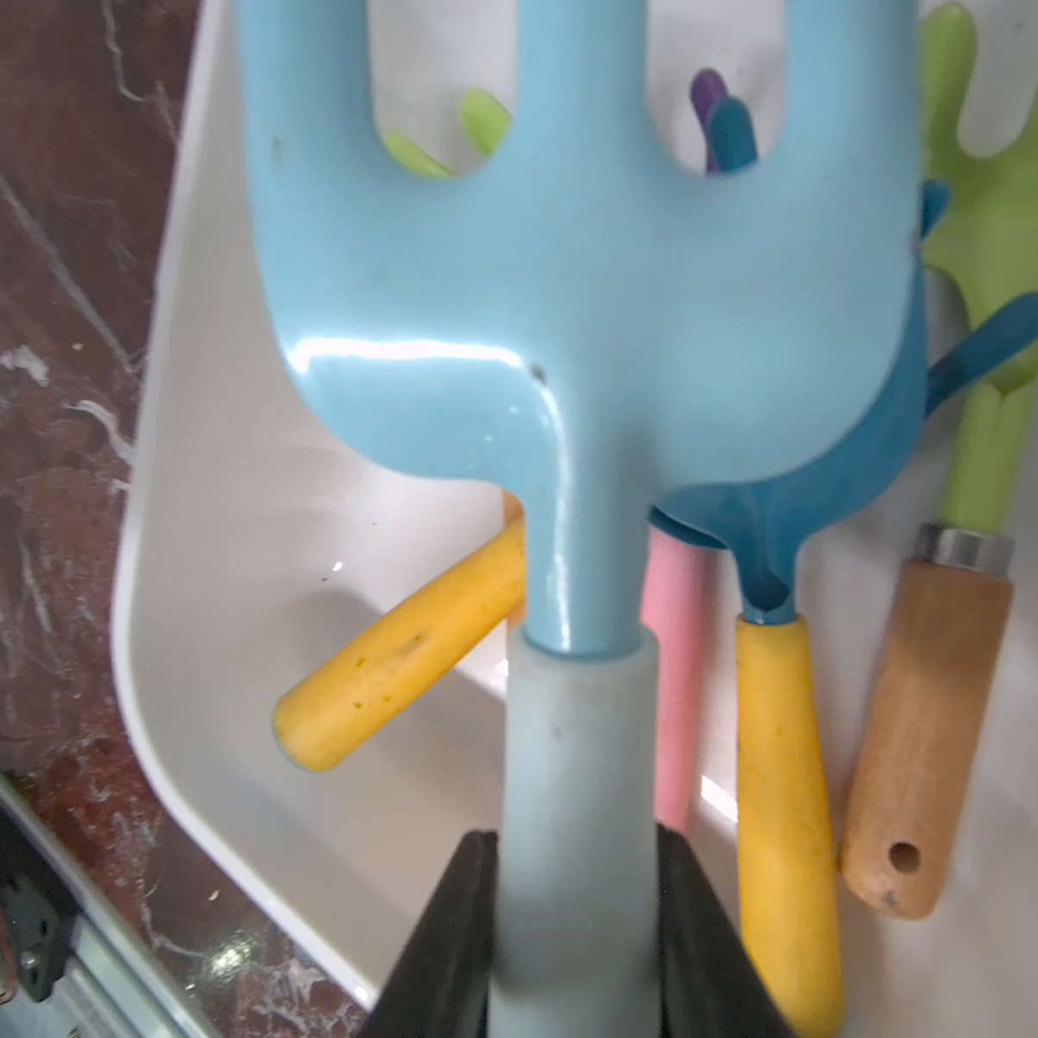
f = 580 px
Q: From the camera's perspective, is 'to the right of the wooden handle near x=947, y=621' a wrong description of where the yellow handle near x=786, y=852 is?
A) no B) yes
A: B) yes
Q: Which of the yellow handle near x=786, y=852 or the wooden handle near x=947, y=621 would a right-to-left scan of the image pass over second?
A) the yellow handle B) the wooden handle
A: A) the yellow handle
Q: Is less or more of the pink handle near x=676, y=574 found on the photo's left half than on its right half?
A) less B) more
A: A) less
